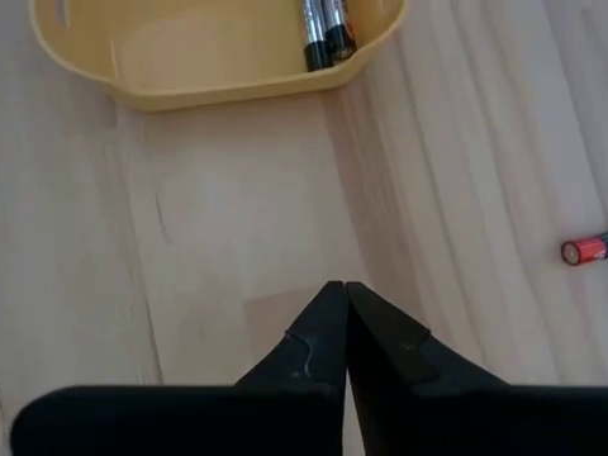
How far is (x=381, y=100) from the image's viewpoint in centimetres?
23.1

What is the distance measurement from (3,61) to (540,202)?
0.994 ft

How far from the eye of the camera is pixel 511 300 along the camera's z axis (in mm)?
223

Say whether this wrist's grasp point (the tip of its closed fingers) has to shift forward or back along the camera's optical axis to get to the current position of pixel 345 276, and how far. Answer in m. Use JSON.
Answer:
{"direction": "forward", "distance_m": 0.109}

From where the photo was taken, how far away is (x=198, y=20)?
0.226 metres

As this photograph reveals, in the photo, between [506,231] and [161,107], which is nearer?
[161,107]

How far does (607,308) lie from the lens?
22.7 centimetres

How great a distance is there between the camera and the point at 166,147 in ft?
0.715

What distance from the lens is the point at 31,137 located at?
213mm

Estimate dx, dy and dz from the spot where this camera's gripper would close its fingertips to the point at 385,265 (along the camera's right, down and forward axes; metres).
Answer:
(0.034, 0.000, 0.111)

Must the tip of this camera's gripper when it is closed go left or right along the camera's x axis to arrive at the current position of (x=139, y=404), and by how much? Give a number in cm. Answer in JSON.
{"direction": "left", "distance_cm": 2.4}

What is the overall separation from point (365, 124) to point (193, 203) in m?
0.103

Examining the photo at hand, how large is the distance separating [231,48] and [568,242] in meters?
0.214

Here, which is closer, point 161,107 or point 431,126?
point 161,107

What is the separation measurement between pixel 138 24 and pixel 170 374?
187 millimetres

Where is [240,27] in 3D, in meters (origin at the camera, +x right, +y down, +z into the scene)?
(-0.035, -0.111, 0.227)

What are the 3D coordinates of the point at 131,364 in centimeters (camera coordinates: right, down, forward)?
(-8.7, 6.8, 20.4)

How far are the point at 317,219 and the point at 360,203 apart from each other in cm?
2.5

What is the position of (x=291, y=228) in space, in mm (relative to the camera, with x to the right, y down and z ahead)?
(-7, 0, 218)

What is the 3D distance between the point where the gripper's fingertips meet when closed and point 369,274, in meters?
0.113

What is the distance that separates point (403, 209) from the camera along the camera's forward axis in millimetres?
225

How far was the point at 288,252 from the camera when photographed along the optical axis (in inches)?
8.53

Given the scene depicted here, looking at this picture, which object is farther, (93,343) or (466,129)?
(466,129)

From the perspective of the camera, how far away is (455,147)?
0.758 ft

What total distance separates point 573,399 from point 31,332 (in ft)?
0.767
